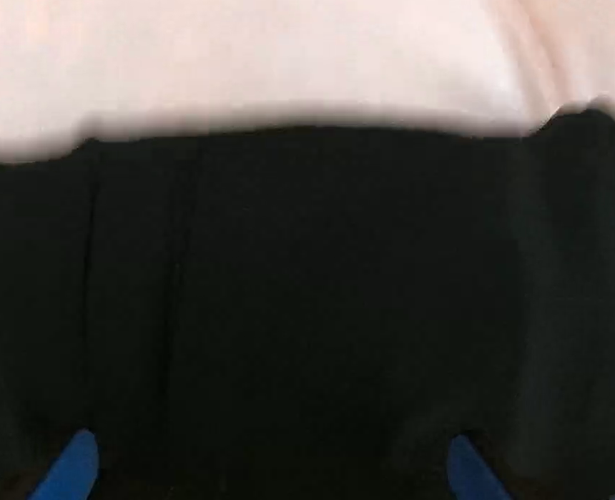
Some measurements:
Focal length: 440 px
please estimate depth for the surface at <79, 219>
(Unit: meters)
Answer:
0.136 m.
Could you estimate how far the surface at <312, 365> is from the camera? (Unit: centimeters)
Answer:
Approximately 12.4 cm.
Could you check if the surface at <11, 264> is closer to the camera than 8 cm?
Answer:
No
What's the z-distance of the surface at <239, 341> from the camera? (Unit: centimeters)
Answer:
Somewhere near 12.4 cm.
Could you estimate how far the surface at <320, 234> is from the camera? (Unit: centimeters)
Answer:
I'd say 13.8 cm.
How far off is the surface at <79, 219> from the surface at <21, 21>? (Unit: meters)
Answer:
I get 0.192 m.
